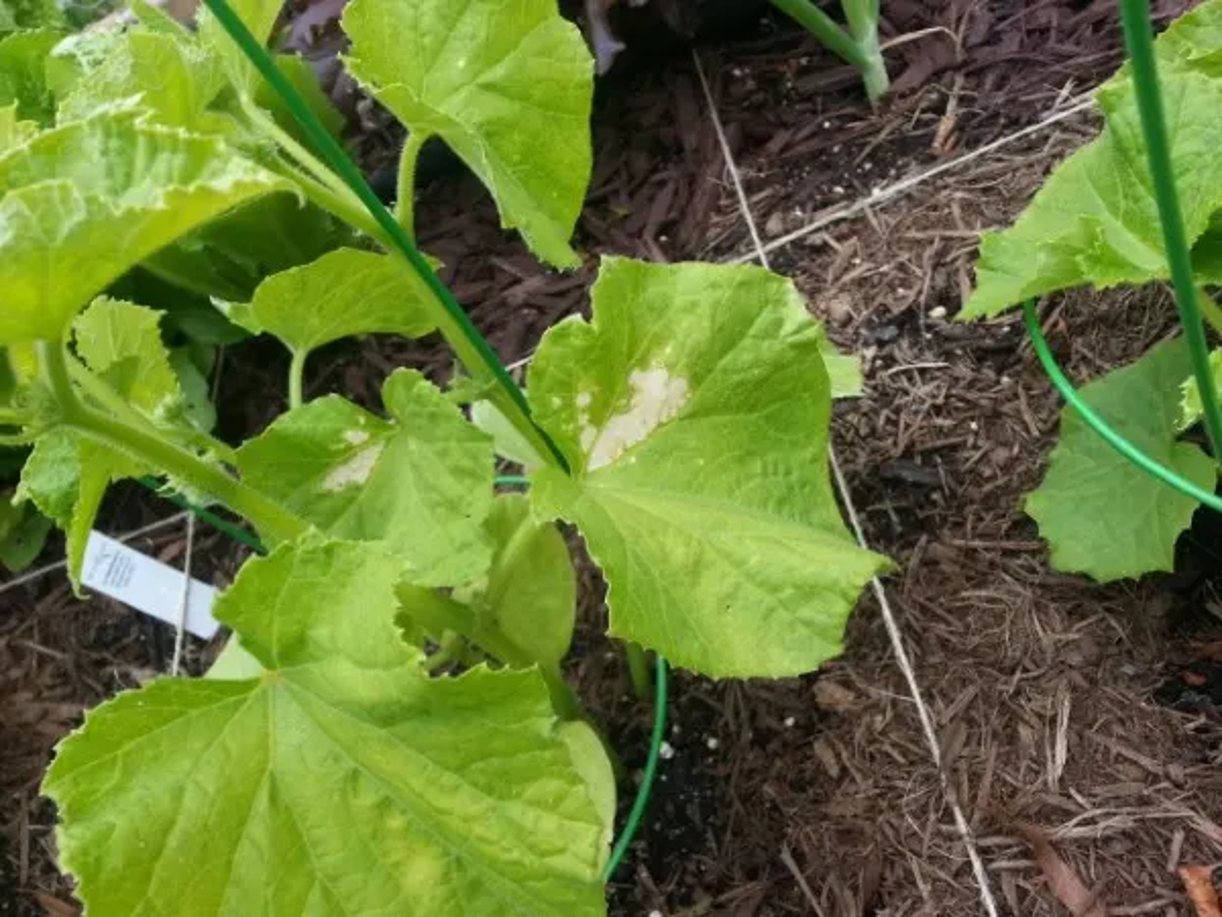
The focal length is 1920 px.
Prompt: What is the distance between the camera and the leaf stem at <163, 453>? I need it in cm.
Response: 52.6 centimetres

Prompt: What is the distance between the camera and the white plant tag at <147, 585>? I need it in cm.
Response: 78.4 centimetres

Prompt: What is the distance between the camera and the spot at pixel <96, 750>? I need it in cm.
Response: 49.9 centimetres

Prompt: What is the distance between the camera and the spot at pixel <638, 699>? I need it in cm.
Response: 71.3 centimetres

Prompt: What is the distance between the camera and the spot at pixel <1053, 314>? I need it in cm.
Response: 74.7 centimetres

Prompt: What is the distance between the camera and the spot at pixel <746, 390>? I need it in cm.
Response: 59.2 centimetres

